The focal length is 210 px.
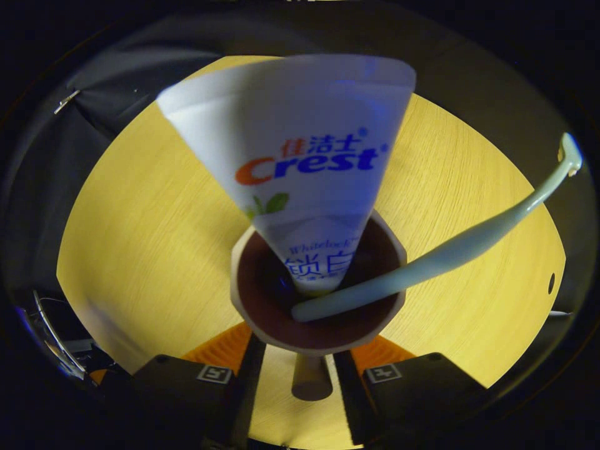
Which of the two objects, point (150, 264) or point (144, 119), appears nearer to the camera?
point (150, 264)

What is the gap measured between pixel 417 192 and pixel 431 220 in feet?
0.137

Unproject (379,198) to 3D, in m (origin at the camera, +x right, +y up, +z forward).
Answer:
(0.089, 0.034, 0.214)

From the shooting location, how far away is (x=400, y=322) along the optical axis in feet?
0.593

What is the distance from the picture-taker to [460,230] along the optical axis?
0.197m

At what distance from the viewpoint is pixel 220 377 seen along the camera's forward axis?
0.181 feet

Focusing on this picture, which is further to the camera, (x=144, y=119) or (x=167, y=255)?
(x=144, y=119)

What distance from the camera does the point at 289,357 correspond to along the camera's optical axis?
180mm

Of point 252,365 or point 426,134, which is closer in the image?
point 252,365

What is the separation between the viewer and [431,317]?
17.7cm

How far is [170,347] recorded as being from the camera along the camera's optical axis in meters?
0.185

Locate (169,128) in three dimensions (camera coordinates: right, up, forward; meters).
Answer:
(-0.232, 0.199, 0.265)

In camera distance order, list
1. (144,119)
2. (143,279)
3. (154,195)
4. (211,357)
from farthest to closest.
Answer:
(144,119)
(154,195)
(143,279)
(211,357)

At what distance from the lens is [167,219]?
22.5 cm

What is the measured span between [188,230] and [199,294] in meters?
0.089

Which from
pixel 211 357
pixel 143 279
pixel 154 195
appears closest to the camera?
pixel 211 357

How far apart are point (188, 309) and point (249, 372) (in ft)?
0.573

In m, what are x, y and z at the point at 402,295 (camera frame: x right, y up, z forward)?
(0.045, -0.034, 0.075)

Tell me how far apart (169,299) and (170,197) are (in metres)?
0.152

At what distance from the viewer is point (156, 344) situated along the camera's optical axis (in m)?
0.186

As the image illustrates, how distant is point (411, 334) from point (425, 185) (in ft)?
0.670

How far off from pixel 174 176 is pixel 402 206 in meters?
0.301

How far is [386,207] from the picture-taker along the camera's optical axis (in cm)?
21.1
